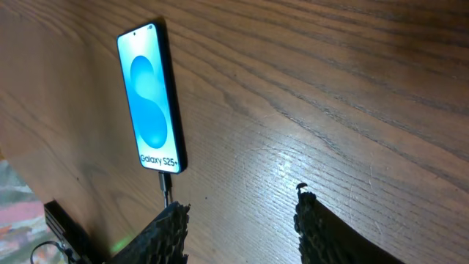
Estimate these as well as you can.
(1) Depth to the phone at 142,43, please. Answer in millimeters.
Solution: 242 millimeters
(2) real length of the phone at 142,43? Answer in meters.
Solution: 0.154 meters
